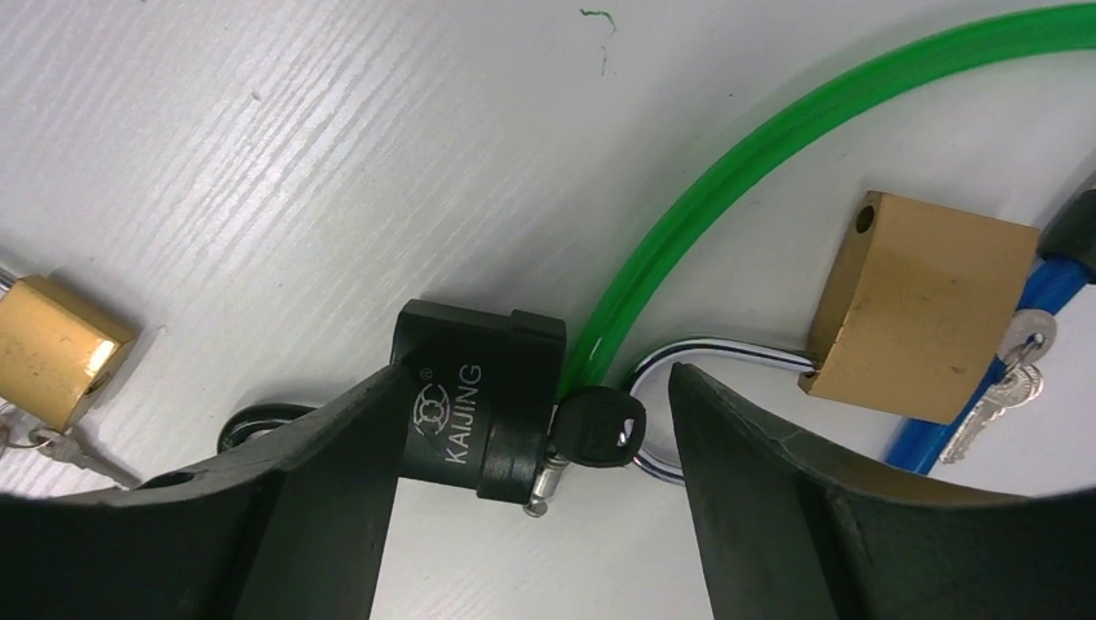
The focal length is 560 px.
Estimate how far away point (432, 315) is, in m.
0.156
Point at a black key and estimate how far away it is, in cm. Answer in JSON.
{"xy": [599, 423], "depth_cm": 16.3}
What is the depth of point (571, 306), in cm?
17.8
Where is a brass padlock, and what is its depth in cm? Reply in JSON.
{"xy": [66, 345], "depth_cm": 15.7}
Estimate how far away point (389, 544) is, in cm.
19.9
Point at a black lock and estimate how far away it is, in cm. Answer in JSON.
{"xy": [481, 358], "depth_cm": 15.4}
